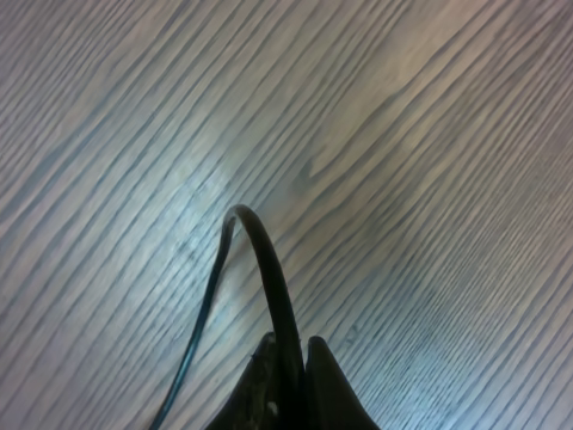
the point at 491,25 distance from lens	0.238 m
the point at 189,194 observed depth	0.228 m
distance from camera to the point at 67,170	0.224 m
the point at 320,165 depth (from camera)	0.233 m
depth at the point at 412,48	0.235 m
